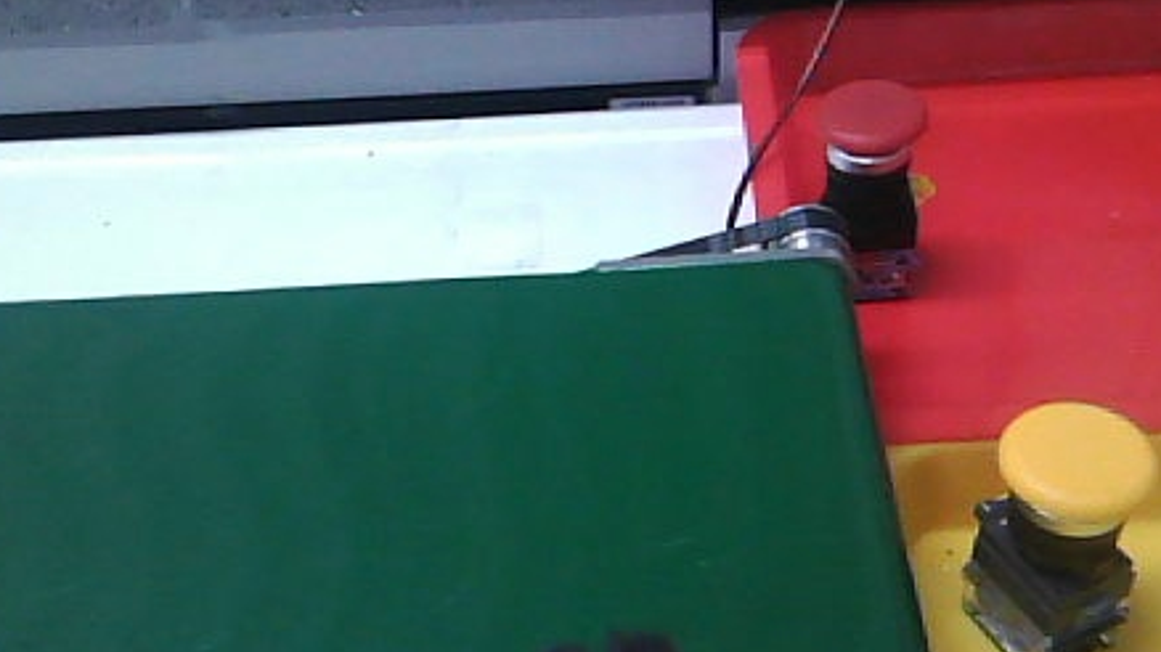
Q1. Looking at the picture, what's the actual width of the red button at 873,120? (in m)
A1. About 0.034 m.

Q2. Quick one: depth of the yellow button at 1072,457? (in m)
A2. Looks like 0.327 m.

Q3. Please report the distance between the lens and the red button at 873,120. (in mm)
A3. Its depth is about 438 mm.

